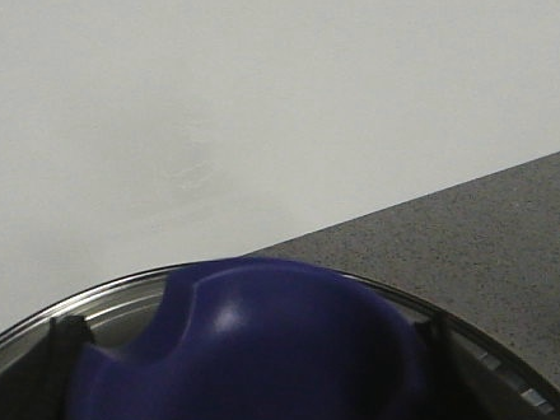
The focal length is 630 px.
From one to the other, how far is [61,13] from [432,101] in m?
0.286

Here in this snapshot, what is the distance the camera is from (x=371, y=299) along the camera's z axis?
0.117 metres

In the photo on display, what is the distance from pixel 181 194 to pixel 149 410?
0.316 m

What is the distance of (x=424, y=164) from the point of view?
51.9cm

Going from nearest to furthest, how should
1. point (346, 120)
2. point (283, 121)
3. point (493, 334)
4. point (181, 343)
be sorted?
point (181, 343) → point (493, 334) → point (283, 121) → point (346, 120)

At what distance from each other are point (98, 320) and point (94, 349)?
83mm

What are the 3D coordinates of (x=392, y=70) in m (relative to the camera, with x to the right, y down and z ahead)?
(0.082, -0.101, 0.456)

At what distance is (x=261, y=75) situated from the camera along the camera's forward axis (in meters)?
0.403

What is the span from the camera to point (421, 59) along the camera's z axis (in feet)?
1.527

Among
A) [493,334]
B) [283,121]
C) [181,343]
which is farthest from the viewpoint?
[283,121]

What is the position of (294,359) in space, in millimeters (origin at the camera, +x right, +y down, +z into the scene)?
(3, 27, 115)

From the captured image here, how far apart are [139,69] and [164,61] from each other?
0.016 metres

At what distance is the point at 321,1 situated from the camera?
40.1cm

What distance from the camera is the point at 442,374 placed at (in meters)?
0.098

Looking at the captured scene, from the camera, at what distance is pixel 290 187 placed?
1.504 ft

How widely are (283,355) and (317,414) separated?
0.013 m

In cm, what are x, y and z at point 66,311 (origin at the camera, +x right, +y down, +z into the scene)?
(-6.3, 3.0, 18.4)

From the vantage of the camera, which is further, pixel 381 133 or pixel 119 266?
pixel 381 133

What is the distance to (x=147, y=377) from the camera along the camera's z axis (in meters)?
0.107

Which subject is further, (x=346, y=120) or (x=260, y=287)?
(x=346, y=120)

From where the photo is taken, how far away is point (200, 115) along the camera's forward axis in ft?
1.288

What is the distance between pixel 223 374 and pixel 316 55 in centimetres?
33.4
